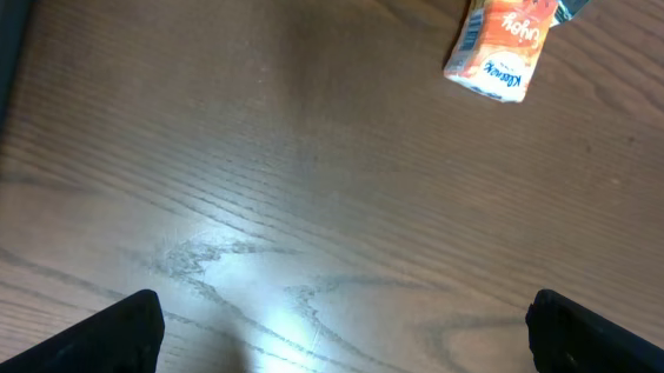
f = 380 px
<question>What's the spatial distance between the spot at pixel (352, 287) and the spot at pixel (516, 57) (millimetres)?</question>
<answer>201 mm</answer>
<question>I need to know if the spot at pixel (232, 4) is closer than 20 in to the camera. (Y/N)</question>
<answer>Y</answer>
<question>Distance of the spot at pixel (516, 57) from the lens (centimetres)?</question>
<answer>24.7 cm</answer>
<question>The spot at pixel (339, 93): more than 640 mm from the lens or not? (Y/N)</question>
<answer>N</answer>
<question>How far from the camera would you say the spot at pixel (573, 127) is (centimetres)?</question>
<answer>29.8 cm</answer>
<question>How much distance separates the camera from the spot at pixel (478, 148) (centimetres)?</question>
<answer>29.0 cm</answer>
